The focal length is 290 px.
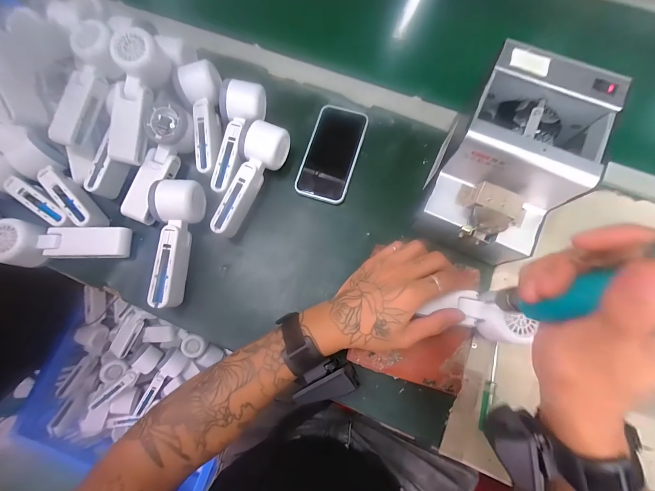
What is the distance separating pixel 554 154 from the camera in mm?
258

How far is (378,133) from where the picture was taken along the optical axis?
41.8 cm

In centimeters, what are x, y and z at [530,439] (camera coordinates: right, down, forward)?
(15.0, 14.3, 21.2)

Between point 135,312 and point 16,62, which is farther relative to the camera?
point 135,312

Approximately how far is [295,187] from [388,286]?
0.652 feet

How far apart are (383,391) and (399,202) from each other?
25.0cm

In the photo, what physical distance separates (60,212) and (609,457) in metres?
0.571

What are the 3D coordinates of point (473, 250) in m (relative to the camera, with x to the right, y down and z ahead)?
(0.185, 0.006, 0.365)

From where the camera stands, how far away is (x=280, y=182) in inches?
15.98

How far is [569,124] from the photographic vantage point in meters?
0.301

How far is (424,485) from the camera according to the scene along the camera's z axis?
17.30 inches

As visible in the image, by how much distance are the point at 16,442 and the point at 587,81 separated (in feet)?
5.228

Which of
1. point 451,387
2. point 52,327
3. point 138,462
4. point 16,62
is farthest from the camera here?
point 52,327

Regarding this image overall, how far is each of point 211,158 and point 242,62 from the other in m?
0.182

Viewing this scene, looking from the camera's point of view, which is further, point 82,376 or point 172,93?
point 82,376

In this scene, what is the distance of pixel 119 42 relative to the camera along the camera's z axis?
34.7cm

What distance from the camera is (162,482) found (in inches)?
10.47

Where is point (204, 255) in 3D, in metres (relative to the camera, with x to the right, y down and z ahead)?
(-0.164, 0.014, 0.383)

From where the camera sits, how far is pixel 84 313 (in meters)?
0.645

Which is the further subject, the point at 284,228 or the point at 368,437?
the point at 368,437

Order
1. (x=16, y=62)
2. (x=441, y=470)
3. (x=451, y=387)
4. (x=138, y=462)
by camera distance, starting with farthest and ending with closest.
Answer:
(x=441, y=470) > (x=16, y=62) > (x=451, y=387) > (x=138, y=462)

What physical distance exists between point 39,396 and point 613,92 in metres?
1.100

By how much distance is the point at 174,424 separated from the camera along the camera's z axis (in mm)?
279
